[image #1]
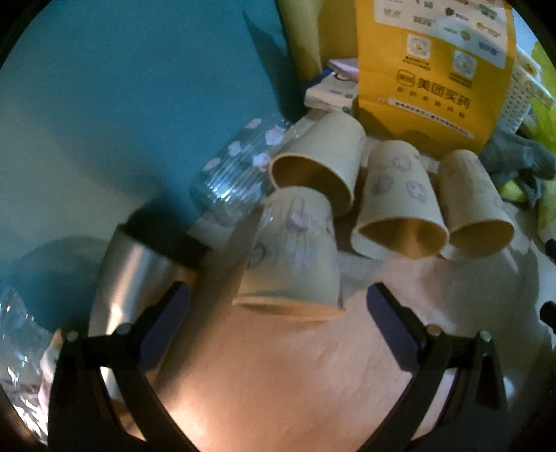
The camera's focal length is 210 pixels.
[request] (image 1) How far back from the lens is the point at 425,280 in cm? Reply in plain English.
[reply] Roughly 14.5cm.
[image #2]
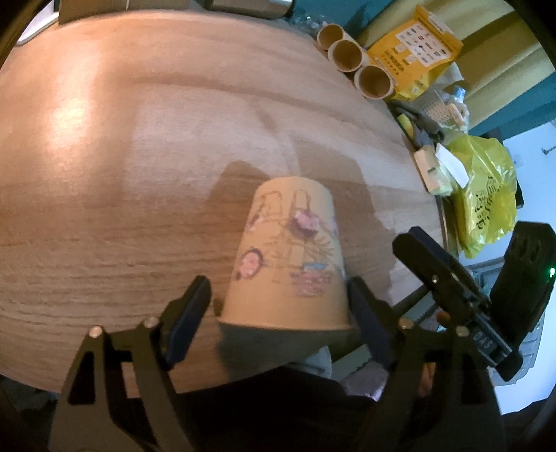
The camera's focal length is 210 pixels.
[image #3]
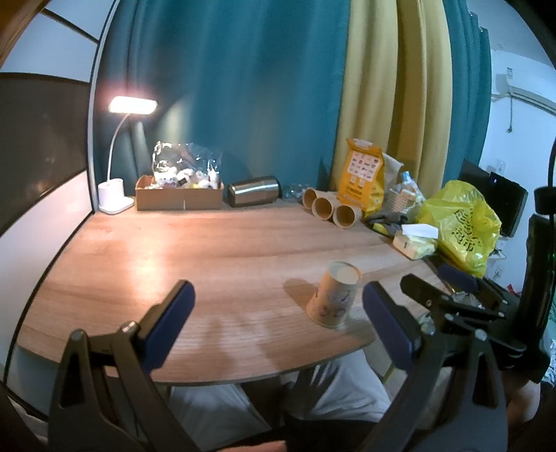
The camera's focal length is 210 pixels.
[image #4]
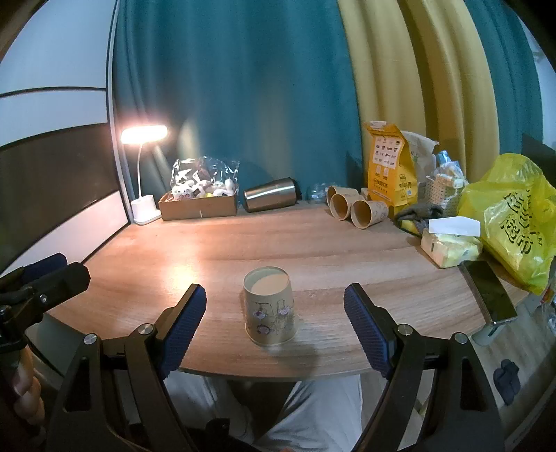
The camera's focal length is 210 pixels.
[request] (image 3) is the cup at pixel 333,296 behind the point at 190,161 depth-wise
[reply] Nope
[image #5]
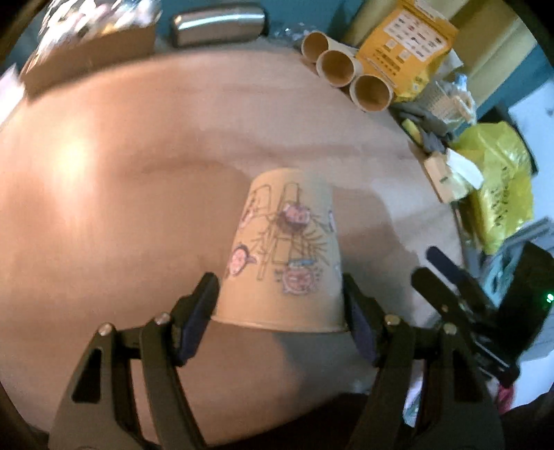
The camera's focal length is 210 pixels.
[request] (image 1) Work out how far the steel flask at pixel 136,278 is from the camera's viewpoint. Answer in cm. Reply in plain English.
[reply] Somewhere near 11.6cm.
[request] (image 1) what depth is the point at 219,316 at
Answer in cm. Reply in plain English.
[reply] Somewhere near 17.2cm.
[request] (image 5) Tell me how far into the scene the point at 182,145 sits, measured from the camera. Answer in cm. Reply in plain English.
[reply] Roughly 18.1cm from the viewpoint.
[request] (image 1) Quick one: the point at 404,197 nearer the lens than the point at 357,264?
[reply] Yep
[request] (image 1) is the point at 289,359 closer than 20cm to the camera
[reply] Yep
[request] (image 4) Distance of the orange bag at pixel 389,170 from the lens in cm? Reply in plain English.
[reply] Somewhere near 49.0cm.
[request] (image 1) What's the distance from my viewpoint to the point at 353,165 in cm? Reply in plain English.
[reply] Somewhere near 14.7cm.
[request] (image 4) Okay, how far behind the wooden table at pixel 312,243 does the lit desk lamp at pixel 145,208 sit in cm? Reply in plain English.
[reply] 17.1cm farther.
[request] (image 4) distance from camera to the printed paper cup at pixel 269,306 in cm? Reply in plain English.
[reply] Looks like 21.7cm.
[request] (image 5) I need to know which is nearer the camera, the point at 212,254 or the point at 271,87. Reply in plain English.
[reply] Going with the point at 212,254.
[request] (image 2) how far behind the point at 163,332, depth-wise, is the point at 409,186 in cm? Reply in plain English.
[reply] Depth difference is 24.1cm.
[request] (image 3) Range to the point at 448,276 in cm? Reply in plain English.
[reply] Maybe 17.9cm.
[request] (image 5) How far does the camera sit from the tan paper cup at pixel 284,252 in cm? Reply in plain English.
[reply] It's about 8.8cm away.
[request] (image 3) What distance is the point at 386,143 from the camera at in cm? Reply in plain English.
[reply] The point at 386,143 sits about 78.3cm away.
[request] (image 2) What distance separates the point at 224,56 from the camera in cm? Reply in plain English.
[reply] Close to 18.8cm.
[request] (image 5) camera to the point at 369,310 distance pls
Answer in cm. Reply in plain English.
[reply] 7.7cm or so.
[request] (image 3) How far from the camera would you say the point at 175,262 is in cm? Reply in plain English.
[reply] 35.8cm from the camera.
